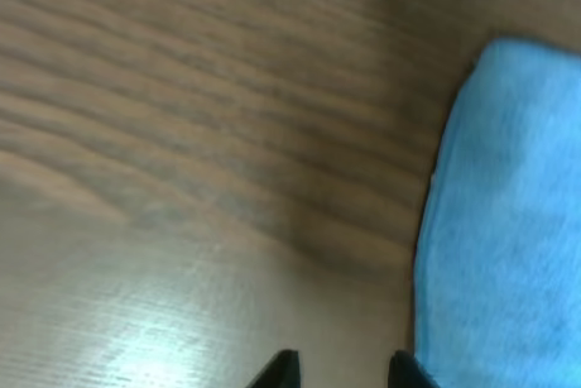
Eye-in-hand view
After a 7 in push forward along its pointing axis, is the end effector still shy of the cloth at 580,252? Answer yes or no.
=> no
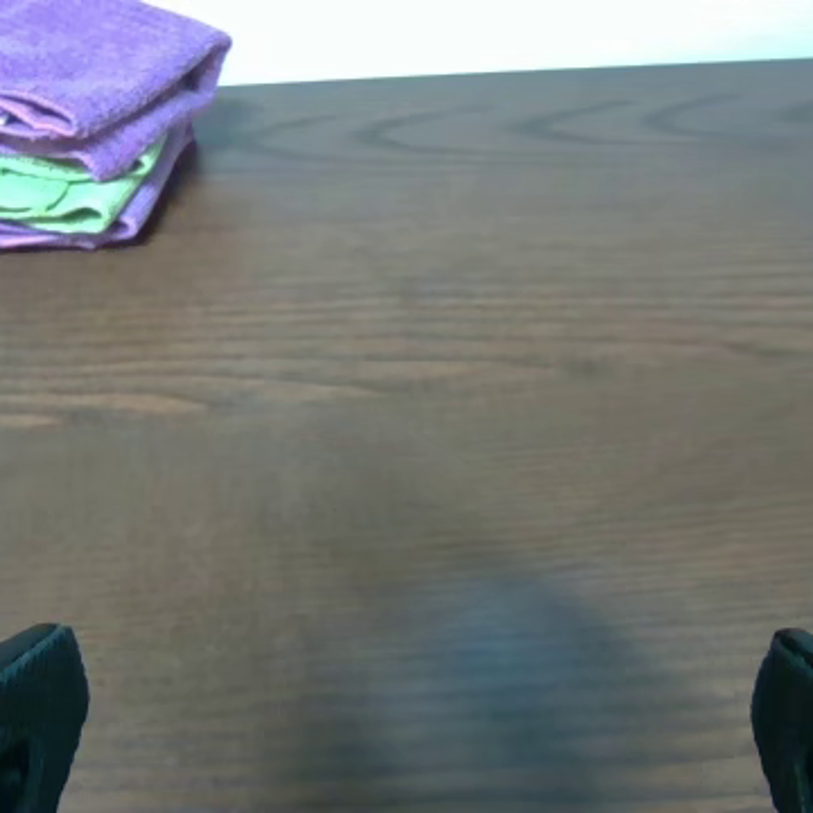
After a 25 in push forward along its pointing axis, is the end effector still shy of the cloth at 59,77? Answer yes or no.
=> no
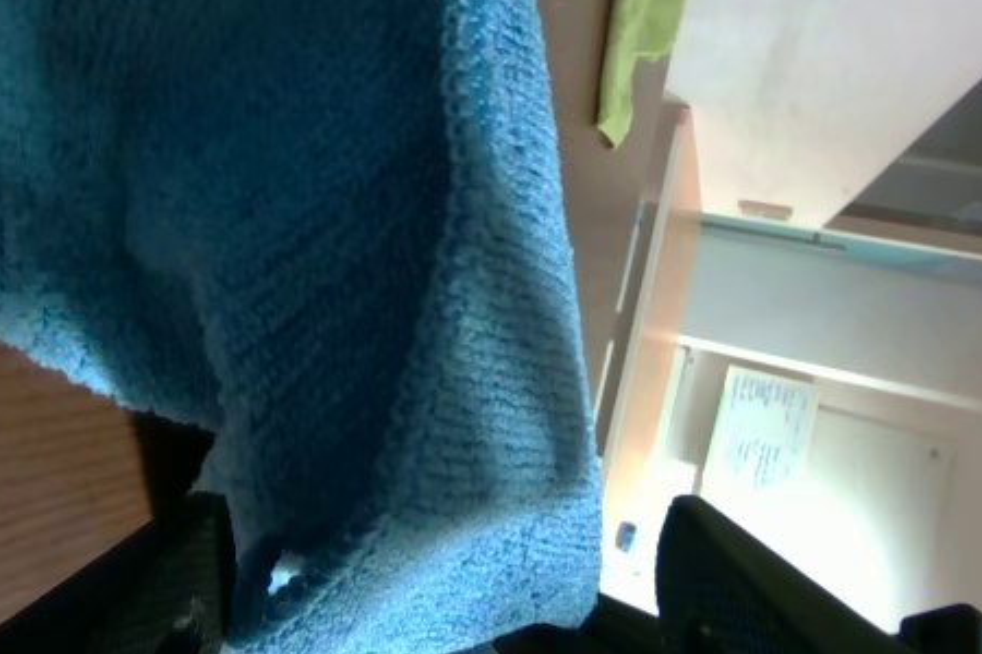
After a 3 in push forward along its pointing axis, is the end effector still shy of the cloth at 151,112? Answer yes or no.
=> no
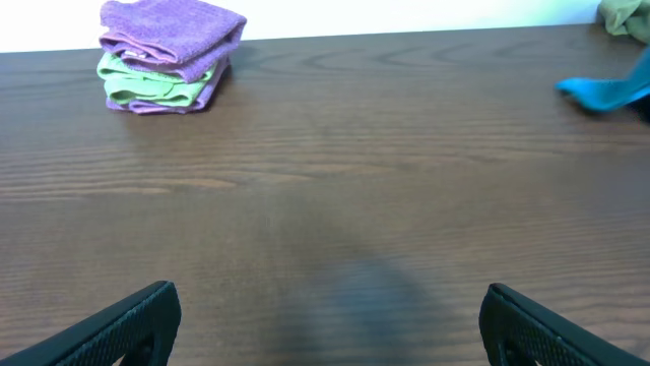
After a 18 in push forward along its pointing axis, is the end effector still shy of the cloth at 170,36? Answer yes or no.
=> no
